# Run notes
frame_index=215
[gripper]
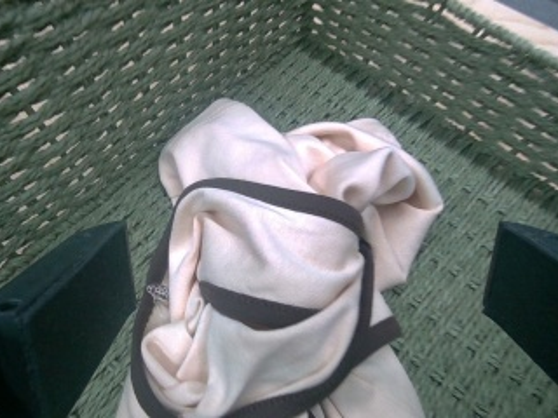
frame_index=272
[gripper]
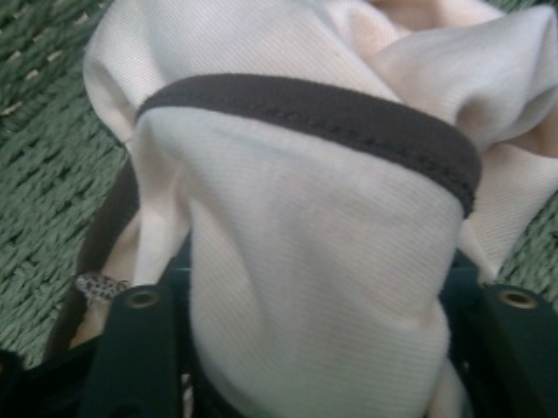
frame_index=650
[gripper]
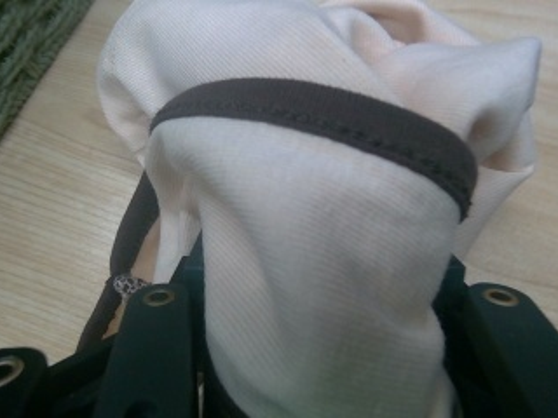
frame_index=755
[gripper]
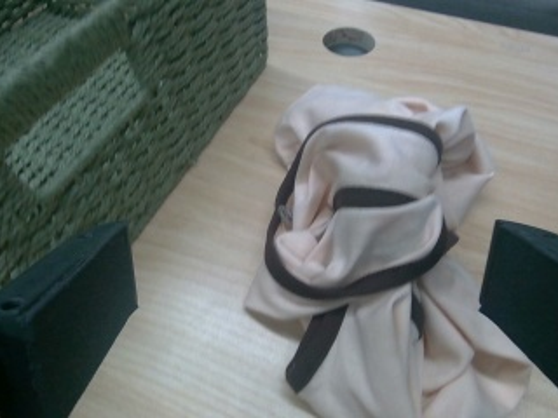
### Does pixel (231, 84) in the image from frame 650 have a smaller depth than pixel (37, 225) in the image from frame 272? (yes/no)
Yes

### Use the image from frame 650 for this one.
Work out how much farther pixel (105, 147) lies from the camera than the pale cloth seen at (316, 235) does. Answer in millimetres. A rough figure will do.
94

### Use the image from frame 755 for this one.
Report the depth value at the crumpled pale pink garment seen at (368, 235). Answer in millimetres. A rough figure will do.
163

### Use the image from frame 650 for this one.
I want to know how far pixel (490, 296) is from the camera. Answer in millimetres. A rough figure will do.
74

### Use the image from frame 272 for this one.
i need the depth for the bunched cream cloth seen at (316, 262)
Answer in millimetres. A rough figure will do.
56

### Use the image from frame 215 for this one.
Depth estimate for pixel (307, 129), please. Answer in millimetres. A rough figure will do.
190

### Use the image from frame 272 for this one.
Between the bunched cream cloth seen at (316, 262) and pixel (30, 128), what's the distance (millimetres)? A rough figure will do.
127

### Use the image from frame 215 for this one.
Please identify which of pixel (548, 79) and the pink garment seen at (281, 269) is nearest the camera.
pink garment seen at (281, 269)

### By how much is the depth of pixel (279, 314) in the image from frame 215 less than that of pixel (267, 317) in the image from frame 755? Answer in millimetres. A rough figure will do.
82

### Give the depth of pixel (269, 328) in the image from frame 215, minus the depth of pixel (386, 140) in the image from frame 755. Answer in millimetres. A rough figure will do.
-48

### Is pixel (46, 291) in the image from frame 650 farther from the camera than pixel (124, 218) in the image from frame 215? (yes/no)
No

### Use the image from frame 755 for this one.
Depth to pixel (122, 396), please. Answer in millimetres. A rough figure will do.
186

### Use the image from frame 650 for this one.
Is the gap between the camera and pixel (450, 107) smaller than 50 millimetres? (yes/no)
No

